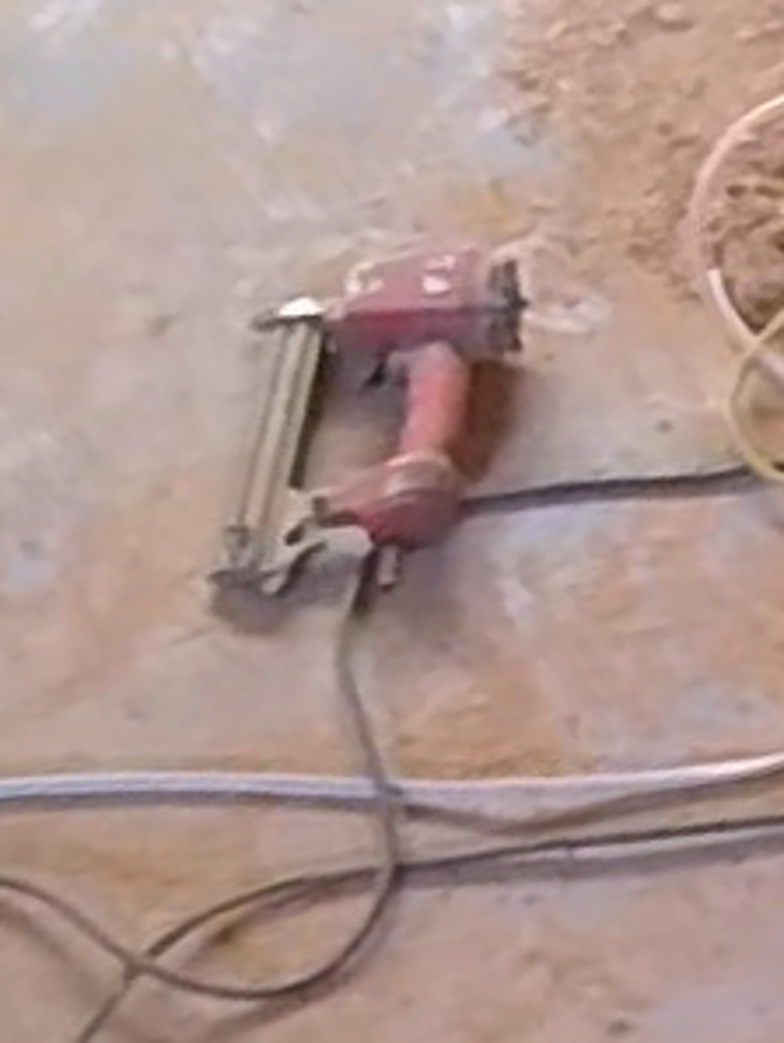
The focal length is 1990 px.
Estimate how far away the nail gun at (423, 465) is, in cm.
122.4
